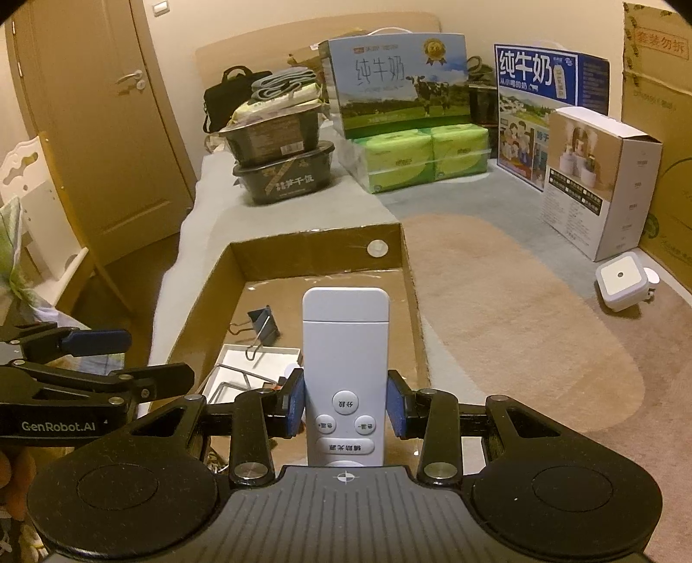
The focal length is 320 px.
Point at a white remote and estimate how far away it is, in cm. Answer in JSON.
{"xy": [344, 368], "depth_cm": 12.9}
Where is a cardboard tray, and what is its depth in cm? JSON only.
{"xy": [409, 277], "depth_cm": 31.2}
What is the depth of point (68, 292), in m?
0.785
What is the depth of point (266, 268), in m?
0.403
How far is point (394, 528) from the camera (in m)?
0.042
